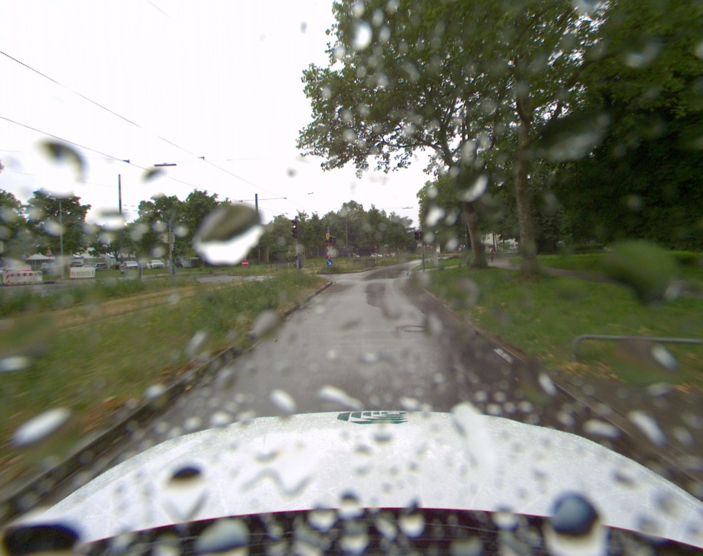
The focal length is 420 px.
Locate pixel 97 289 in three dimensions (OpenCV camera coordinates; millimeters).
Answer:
(-10597, 412, 18114)

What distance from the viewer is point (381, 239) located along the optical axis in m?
53.6

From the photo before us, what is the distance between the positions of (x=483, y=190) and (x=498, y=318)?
50.8ft

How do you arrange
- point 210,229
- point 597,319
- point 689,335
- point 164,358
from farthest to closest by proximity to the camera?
point 210,229 → point 597,319 → point 689,335 → point 164,358

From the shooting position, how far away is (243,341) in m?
6.97

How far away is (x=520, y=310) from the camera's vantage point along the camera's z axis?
9281 millimetres

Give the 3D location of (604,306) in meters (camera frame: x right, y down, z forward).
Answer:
(5.23, 0.57, 8.60)

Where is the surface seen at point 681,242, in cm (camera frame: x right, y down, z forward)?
(1347, -146, 1665)

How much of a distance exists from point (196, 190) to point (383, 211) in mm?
26436

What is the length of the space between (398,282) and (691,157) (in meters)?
13.9

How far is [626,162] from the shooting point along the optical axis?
18698mm

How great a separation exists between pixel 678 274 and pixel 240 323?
45.3 ft

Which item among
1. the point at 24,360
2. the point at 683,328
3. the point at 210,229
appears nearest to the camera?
the point at 24,360

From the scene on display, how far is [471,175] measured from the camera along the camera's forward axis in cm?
2524

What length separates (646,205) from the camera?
18537 millimetres

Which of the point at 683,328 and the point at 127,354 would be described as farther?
the point at 683,328

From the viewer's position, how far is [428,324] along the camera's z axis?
933cm

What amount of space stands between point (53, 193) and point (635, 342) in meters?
48.2

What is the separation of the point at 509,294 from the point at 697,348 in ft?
21.9

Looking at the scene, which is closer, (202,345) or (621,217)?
(202,345)

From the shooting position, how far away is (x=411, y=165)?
2357 cm

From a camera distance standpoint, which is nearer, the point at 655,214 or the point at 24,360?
the point at 24,360

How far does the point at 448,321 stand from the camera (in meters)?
9.73
